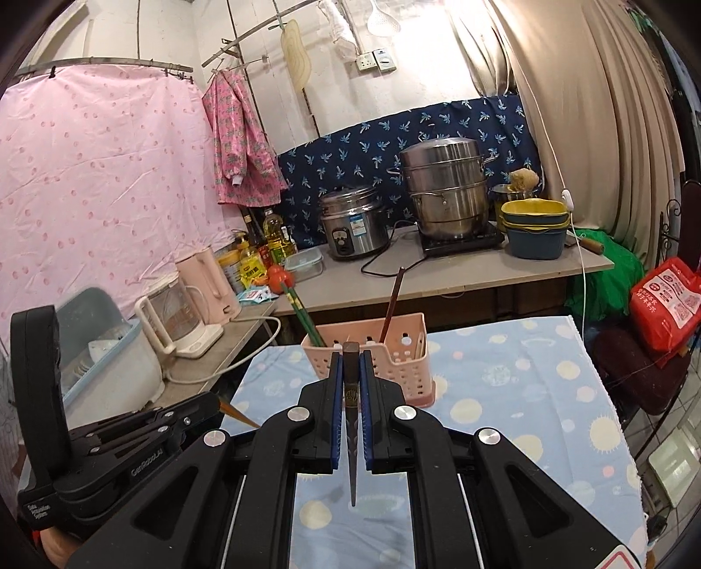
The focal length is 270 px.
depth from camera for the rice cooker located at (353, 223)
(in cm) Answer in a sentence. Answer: Along the camera's viewing axis, the rice cooker located at (353, 223) is 96.4 centimeters out.
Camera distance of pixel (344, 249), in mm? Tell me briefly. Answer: Along the camera's viewing axis, pixel (344, 249) is 1012 millimeters out.
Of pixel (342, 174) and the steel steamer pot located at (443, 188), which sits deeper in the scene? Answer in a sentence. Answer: Comparing how far pixel (342, 174) and the steel steamer pot located at (443, 188) are from the camera, the farther is pixel (342, 174).
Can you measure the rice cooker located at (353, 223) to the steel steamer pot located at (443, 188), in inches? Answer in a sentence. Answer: The Euclidean distance from the rice cooker located at (353, 223) to the steel steamer pot located at (443, 188) measures 13.9 inches.
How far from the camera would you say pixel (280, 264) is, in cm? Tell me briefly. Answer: Looking through the camera, pixel (280, 264) is about 113.9 centimeters away.
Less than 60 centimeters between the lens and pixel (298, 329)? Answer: Nope
